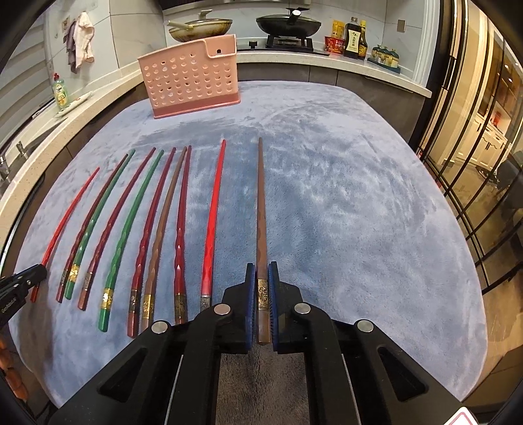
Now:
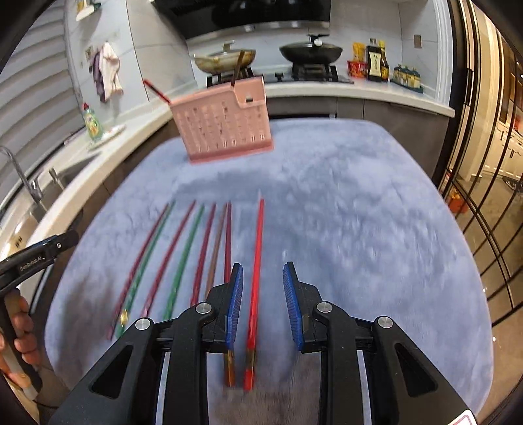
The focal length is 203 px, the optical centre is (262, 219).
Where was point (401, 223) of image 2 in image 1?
[374, 168]
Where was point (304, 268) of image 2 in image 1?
[267, 203]
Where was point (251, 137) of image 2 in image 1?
[218, 89]
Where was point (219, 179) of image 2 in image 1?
[181, 128]
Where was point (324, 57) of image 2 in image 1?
[301, 30]
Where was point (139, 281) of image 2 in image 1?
[91, 231]
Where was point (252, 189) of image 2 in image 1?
[215, 134]
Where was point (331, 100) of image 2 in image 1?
[304, 70]
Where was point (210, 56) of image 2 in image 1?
[185, 24]
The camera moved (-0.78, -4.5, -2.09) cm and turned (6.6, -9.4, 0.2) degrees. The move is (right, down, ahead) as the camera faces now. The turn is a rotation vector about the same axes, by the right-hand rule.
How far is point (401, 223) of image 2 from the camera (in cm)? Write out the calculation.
In image 1: (374, 168)
Lens distortion: too large to triangulate
Estimated depth ≈ 22.0 cm
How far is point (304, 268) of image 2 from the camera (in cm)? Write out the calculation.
In image 1: (267, 203)
Lens distortion: small
Without the rotation = (267, 203) rotated by (-6.6, 9.4, -0.2) degrees = (301, 226)
Parallax in y = 226 - 268 = -42 px
Pixels from centre = 226 - 219 = 7 px
Depth = (focal length × move down - pixels from centre × move ahead) / parallax = (203 × (-4.5) - 7 × (-2.09)) / (-42) = (-913.5 - (-14.63)) / (-42) = -898.87 / (-42) = 21.4 cm
